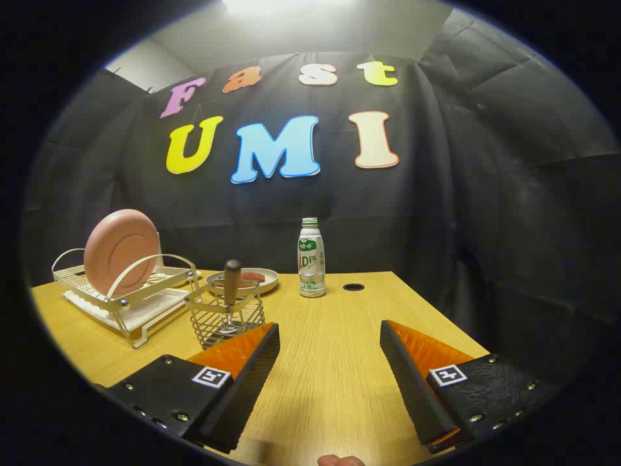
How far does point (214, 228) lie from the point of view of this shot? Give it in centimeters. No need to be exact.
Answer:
78 centimeters
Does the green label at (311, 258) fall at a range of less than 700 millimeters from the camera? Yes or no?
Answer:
Yes
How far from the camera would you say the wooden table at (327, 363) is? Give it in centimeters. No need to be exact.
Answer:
20 centimeters
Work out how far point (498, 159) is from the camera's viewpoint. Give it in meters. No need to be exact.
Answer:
0.41 meters
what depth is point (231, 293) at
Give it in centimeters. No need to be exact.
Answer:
18 centimeters
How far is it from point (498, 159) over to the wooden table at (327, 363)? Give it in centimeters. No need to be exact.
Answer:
72 centimeters
